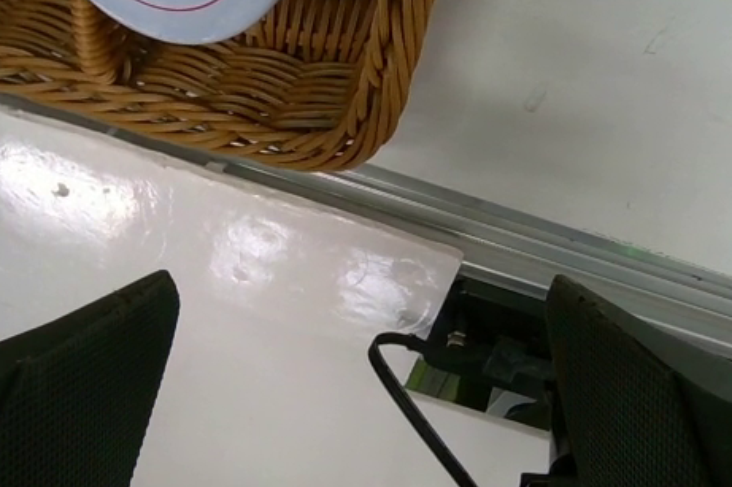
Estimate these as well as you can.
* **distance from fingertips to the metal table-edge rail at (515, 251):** 6.7 inches
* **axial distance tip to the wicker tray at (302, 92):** 4.0 inches
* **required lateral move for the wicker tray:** Left
